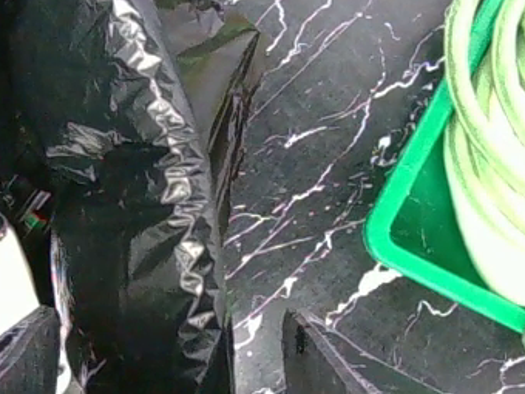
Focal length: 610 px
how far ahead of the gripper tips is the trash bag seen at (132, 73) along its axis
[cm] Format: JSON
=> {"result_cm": 2.4}
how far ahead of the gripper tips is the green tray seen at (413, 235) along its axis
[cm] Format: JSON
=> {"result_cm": 16.1}
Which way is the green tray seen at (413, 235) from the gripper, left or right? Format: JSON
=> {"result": "right"}
